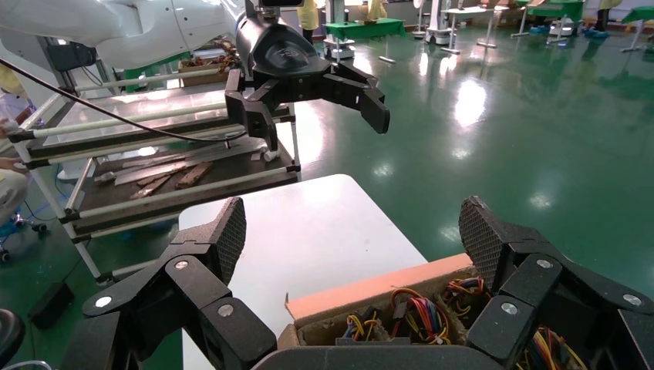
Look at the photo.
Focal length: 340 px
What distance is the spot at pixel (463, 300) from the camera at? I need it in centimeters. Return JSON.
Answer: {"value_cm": 43.8}
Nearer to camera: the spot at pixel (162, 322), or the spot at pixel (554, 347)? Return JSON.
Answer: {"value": "spot at pixel (162, 322)"}
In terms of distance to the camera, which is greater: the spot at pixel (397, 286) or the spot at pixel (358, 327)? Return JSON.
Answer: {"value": "spot at pixel (397, 286)"}
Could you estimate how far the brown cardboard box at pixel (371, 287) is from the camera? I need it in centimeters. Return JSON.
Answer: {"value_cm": 44.5}
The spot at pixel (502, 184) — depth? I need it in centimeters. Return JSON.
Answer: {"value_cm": 227.5}
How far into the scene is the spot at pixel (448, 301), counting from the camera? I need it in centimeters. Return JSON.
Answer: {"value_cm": 44.0}
